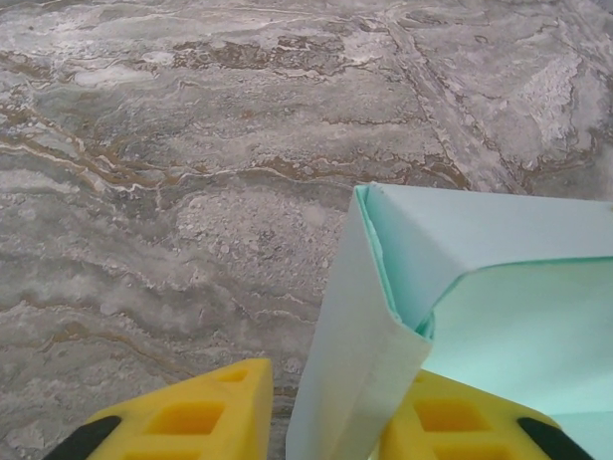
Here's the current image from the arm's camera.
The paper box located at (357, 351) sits 7.0 centimetres from the camera.
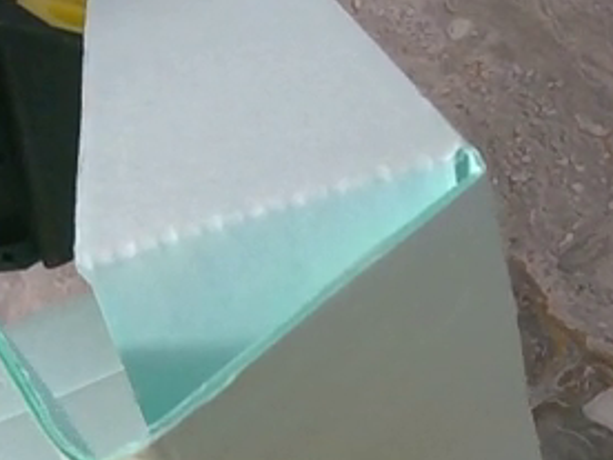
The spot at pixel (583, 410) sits 25.4 centimetres from the camera.
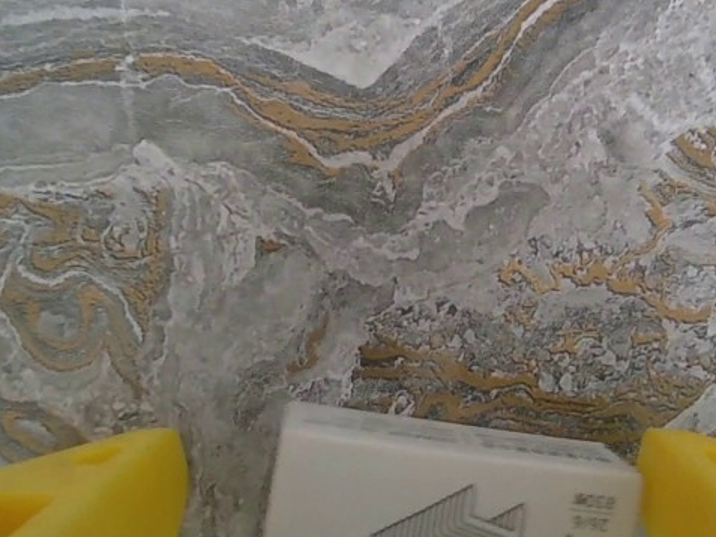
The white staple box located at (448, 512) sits 8.5 centimetres from the camera.
